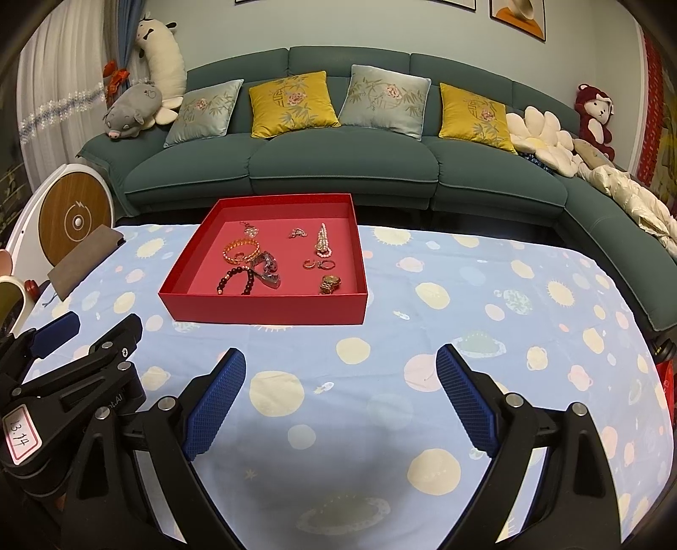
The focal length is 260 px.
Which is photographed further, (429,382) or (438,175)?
(438,175)

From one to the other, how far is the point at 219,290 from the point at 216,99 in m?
1.273

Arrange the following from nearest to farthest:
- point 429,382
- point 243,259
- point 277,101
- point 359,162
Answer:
point 429,382 → point 243,259 → point 359,162 → point 277,101

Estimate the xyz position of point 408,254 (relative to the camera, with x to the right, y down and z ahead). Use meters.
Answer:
(0.106, -0.030, 0.385)

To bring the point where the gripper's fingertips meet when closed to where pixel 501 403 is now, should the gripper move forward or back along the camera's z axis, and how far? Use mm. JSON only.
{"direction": "back", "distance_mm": 68}

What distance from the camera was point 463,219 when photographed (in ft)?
3.458

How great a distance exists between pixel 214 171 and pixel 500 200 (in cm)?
111.2

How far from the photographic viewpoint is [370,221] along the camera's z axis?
1192 mm

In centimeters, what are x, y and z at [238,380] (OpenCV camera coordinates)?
(-4.1, 4.3, 9.3)

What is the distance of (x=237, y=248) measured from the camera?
1.289 ft

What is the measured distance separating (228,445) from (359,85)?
1.409 m

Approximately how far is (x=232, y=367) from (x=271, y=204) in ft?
1.274

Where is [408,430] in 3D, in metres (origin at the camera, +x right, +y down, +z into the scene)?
(0.062, 0.139, 0.196)

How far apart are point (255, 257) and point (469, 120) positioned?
4.021 feet

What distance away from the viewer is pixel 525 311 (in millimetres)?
296

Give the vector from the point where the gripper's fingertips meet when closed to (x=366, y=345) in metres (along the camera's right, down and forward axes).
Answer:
(0.028, 0.038, 0.138)

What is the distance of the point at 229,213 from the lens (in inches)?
17.31

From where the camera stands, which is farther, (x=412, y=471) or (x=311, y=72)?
(x=311, y=72)

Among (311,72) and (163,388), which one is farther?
(311,72)

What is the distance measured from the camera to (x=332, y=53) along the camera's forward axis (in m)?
1.070

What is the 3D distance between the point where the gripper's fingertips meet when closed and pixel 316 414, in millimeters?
122

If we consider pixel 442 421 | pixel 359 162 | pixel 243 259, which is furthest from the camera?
pixel 359 162

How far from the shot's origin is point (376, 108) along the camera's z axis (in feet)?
3.406

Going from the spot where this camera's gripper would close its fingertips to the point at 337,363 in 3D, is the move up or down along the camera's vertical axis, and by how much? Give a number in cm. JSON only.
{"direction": "down", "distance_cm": 5.3}

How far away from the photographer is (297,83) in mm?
1042

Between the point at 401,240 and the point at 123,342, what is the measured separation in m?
0.390

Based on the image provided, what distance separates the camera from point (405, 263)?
36.9 cm
